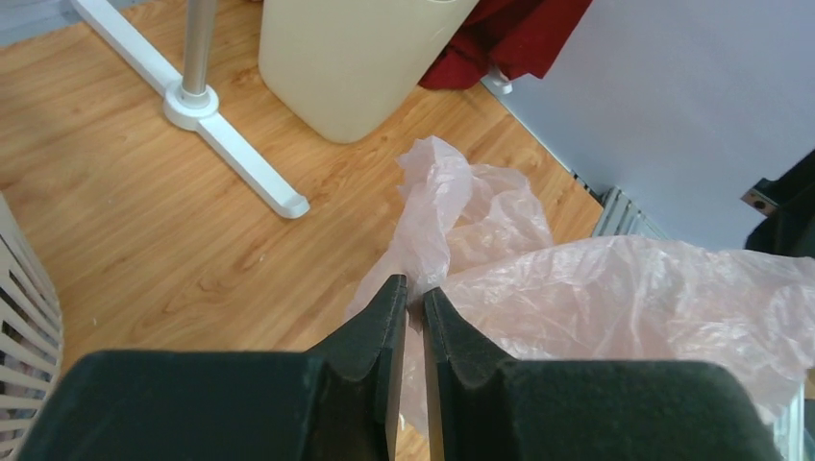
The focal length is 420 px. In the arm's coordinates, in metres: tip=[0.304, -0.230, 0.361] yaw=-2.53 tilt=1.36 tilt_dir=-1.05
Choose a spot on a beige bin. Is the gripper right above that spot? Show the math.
Beige bin: at (349, 50)
Where the gripper would land: (412, 286)
Gap right in the image ≈ -0.006 m
Gap up in the image ≈ 0.313 m
Image right, in the arm's axes = (cos(yaw), sin(yaw)) = (cos(-2.53), sin(-2.53)) = (-0.819, -0.574)
Image up, in the arm's axes = (-sin(yaw), cos(yaw)) = (0.574, -0.819)
Move = gap right · image right + gap up · image up = -0.006 · (-0.819, -0.574) + 0.313 · (0.574, -0.819) = (0.185, -0.253) m
New position = tip + move = (0.304, -0.230) + (0.185, -0.253) = (0.489, -0.483) m
Distance to move = √(0.185² + (-0.253)²) = 0.313 m
Lined up (within 0.02 m)? 0.313 ≥ 0.02, so no
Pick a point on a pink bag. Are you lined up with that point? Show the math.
Pink bag: at (609, 297)
Where the gripper would land: (412, 286)
Gap right in the image ≈ 0.091 m
Gap up in the image ≈ 0.008 m (measured parallel to the ground, though from here the point appears below the landing spot)
Image right, in the arm's axes = (cos(yaw), sin(yaw)) = (cos(-2.53), sin(-2.53)) = (-0.819, -0.574)
Image up, in the arm's axes = (-sin(yaw), cos(yaw)) = (0.574, -0.819)
Move = gap right · image right + gap up · image up = 0.091 · (-0.819, -0.574) + 0.008 · (0.574, -0.819) = (-0.070, -0.059) m
New position = tip + move = (0.304, -0.230) + (-0.070, -0.059) = (0.234, -0.289) m
Distance to move = √((-0.070)² + (-0.059)²) = 0.092 m
Lined up (within 0.02 m)? 0.092 ≥ 0.02, so no
